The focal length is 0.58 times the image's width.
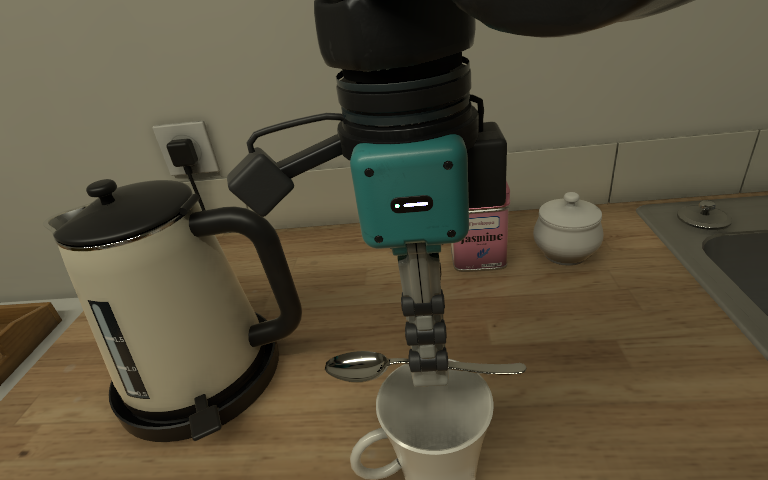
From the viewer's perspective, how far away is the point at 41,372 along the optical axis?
0.561m

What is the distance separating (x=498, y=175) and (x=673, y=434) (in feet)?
1.093

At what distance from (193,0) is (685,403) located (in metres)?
0.748

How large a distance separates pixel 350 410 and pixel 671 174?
0.611 m

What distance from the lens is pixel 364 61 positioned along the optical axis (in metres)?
0.182

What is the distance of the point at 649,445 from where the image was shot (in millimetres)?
394

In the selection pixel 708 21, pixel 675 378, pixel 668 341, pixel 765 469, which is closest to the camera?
pixel 765 469

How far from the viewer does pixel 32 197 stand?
2.619 feet

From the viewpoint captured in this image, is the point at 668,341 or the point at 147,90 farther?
the point at 147,90

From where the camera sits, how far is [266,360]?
50.5 cm

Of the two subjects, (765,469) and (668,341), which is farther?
(668,341)

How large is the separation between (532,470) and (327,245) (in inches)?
17.84

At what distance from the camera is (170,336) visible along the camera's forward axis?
1.359ft

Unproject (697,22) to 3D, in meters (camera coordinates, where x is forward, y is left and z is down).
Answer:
(0.608, -0.417, -0.290)

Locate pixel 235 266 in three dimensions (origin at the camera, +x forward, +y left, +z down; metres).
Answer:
(0.716, 0.233, 0.042)

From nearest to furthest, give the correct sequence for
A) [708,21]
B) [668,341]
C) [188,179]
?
[668,341] < [708,21] < [188,179]

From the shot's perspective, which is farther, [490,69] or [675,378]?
[490,69]

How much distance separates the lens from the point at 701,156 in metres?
0.697

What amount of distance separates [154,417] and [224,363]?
0.086 metres

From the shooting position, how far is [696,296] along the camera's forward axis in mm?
542

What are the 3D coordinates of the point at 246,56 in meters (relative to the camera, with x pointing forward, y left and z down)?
(0.657, 0.198, -0.264)

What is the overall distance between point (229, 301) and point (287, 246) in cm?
29.8

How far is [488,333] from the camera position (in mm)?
530
